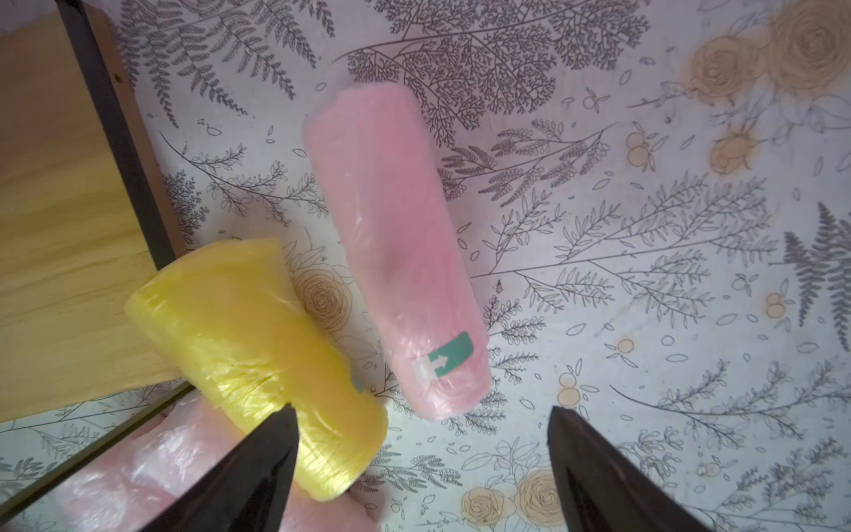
Getting the pink roll located at (368, 139) to the yellow plastic roll located at (220, 311) means moving it which way on screen, right or left?
Left
Starting at the pink roll located at (368, 139) in the picture, would you move down or up to reach the yellow plastic roll located at (220, 311)?
Down
